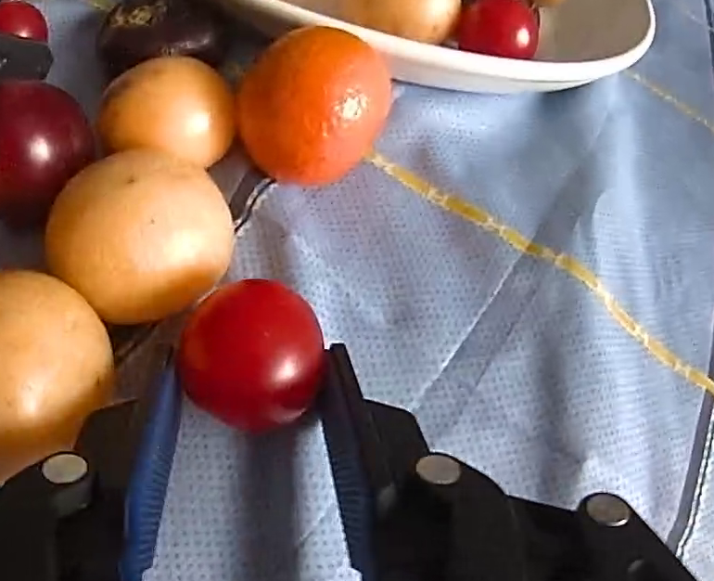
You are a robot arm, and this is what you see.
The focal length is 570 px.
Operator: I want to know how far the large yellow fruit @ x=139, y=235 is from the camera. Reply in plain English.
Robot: Seen from the camera, the large yellow fruit @ x=139, y=235 lies at a depth of 11.7 cm.
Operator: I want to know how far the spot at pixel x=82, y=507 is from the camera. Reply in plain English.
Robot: Seen from the camera, the spot at pixel x=82, y=507 lies at a depth of 6.9 cm.
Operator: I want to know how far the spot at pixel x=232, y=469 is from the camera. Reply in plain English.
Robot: Seen from the camera, the spot at pixel x=232, y=469 lies at a depth of 12.3 cm.
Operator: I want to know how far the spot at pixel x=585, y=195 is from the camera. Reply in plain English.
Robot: Seen from the camera, the spot at pixel x=585, y=195 lies at a depth of 19.2 cm.
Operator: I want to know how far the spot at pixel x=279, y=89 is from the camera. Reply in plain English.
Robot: Seen from the camera, the spot at pixel x=279, y=89 lies at a depth of 13.9 cm.
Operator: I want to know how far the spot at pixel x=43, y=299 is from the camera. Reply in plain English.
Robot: Seen from the camera, the spot at pixel x=43, y=299 lies at a depth of 9.6 cm.
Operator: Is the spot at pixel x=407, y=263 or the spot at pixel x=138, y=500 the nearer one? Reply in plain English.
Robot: Between the spot at pixel x=407, y=263 and the spot at pixel x=138, y=500, the lens is nearest to the spot at pixel x=138, y=500.
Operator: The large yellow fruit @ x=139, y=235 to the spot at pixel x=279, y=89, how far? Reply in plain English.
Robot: The direct distance between the large yellow fruit @ x=139, y=235 and the spot at pixel x=279, y=89 works out to 5.3 cm.
